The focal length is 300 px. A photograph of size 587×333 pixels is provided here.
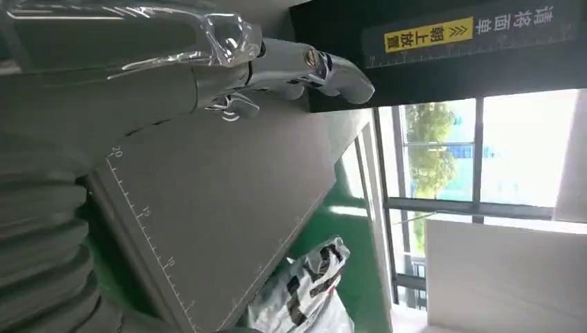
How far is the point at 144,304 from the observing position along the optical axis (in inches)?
8.88

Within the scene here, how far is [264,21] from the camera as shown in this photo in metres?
0.356

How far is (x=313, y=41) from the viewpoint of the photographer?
1.306 feet
